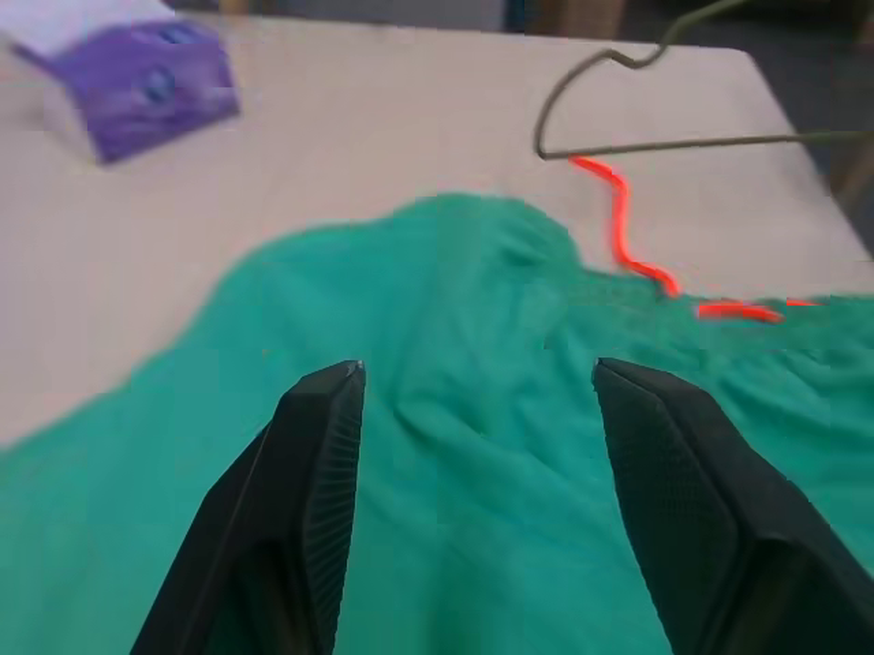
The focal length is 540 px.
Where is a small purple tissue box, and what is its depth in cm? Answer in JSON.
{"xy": [138, 85], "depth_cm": 36.1}
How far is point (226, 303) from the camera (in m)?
0.235
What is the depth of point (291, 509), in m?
0.061
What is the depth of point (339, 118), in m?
0.427
